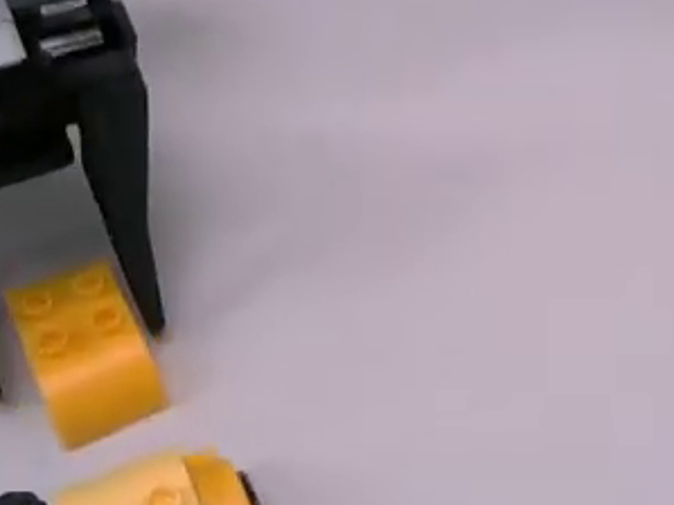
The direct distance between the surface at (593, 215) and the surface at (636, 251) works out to 2.3 cm.
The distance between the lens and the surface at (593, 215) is 34.2 cm.
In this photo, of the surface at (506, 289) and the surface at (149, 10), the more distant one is the surface at (149, 10).
